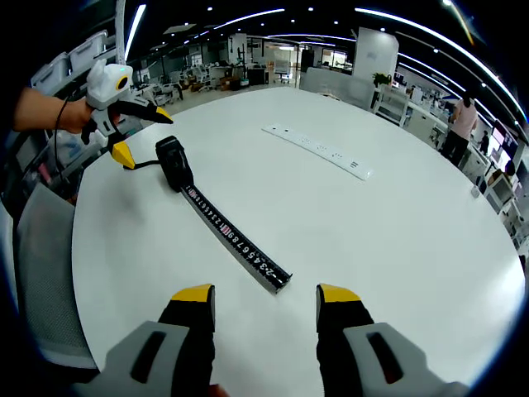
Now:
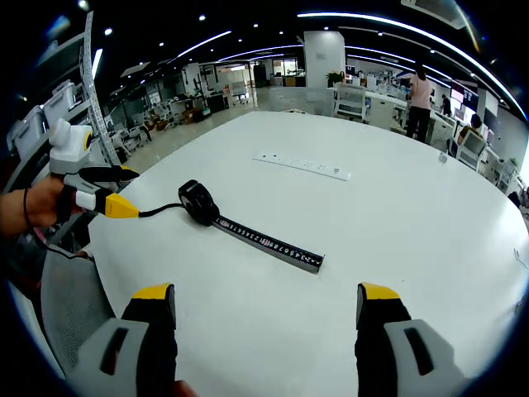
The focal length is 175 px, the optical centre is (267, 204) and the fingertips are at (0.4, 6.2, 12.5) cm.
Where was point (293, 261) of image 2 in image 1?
[249, 268]
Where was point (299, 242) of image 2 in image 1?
[270, 247]
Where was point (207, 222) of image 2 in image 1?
[176, 187]
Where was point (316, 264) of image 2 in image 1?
[277, 283]
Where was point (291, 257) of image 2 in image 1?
[247, 261]
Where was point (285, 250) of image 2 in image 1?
[244, 248]
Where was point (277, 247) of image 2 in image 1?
[236, 241]
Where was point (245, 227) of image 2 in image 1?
[210, 203]
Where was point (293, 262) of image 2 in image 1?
[249, 269]
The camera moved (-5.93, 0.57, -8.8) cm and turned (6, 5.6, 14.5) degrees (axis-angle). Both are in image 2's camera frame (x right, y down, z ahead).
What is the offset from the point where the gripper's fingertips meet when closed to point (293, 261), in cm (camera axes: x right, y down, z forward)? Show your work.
Match in image 1: (249, 268)
Lens distortion: small
Corrected for the turn = (249, 268) rotated by (-6, -5.6, -14.5) degrees = (250, 295)
Shift in x = 250 - 293 = -43 px
Pixels from centre = 250 - 267 = -17 px
Depth = (focal length × move right - pixels from centre × move ahead) / shift = (175 × (-5.93) - (-17) × (-8.8)) / (-43) = (-1037.75 - 149.6) / (-43) = -1187.35 / (-43) = 27.6 cm
Right of the camera ≈ 4.3 cm
Down from the camera ≈ 9.5 cm
Offset = (right, down, depth) - fingertips = (4.3, 9.5, 27.6) - (0.4, 6.2, 12.5) = (3.9, 3.3, 15.1) cm
Between the fingers? no
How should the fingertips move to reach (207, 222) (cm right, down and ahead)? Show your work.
Match in image 1: (176, 187)
Lens distortion: too large to triangulate
Depth ≈ 34.8 cm
Right of the camera ≈ -12.7 cm
Down from the camera ≈ 3.8 cm
Offset = (right, down, depth) - fingertips = (-12.7, 3.8, 34.8) - (0.4, 6.2, 12.5) = (-13.1, -2.4, 22.3) cm
Between the fingers? no
